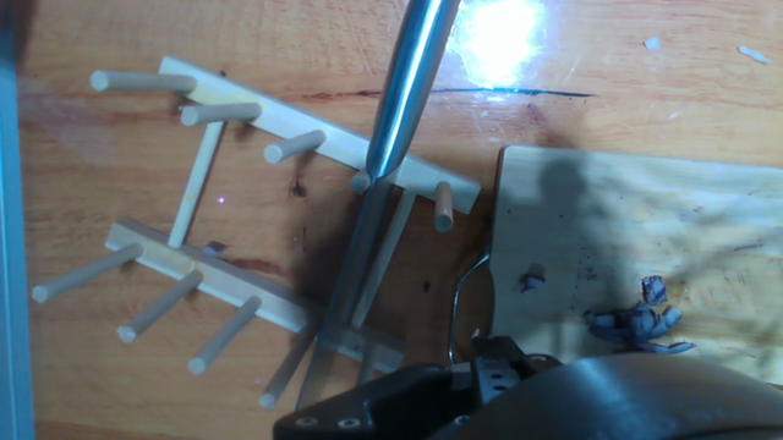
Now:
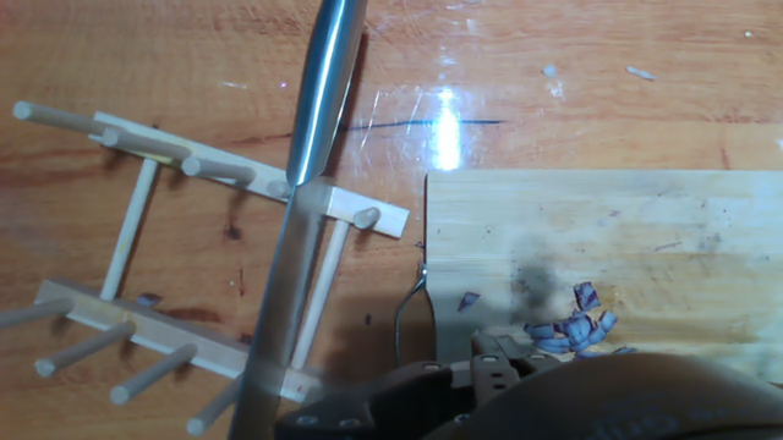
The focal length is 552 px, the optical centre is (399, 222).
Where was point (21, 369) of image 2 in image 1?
[92, 301]
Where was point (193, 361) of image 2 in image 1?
[258, 312]
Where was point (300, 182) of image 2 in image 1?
[380, 174]
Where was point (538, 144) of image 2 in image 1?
[627, 124]
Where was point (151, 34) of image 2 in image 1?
out of view
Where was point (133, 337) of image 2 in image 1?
[200, 286]
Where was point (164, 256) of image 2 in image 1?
[229, 207]
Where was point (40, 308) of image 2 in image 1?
[115, 257]
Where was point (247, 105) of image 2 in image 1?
[319, 58]
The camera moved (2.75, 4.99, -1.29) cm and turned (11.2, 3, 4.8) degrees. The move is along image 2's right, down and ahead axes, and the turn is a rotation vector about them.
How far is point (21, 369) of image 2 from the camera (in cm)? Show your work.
Same point in image 1: (92, 301)
Lens distortion: small
With the camera's turn undone = (92, 301) rotated by (-11.2, -3, -4.8) degrees = (48, 450)
Parallax in y = 450 − 369 = 81 px
Pixels from centre = 450 − 222 = 228 px
Depth = (focal length × move down − pixels from centre × move ahead) / parallax = (552 × 4.99 − 228 × (-1.29)) / 81 = (2754.48 − (-294.12)) / 81 = 3048.6 / 81 = 37.6 cm
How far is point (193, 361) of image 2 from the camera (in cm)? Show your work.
Same point in image 1: (258, 312)
Lens distortion: small
With the camera's turn undone = (258, 312) rotated by (-11.2, -3, -4.8) degrees = (231, 444)
Parallax in y = 444 − 361 = 83 px
Pixels from centre = 444 − 222 = 222 px
Depth = (focal length × move down − pixels from centre × move ahead) / parallax = (552 × 4.99 − 222 × (-1.29)) / 83 = (2754.48 − (-286.38)) / 83 = 3040.86 / 83 = 36.6 cm
